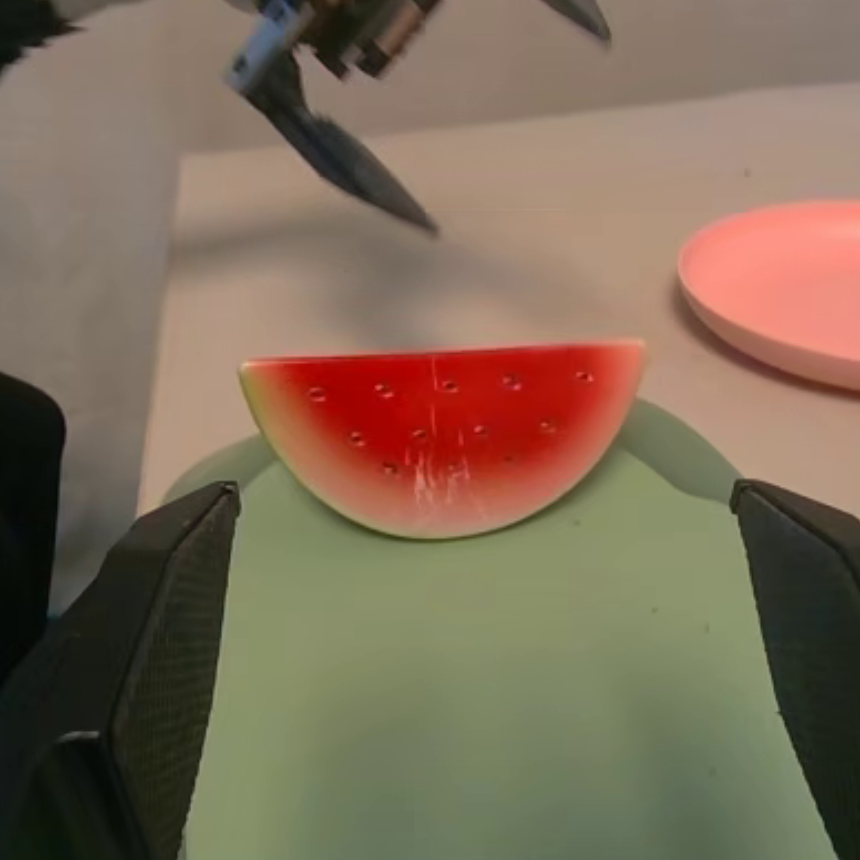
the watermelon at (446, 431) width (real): 6.4 centimetres
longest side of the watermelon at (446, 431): 11.8 centimetres
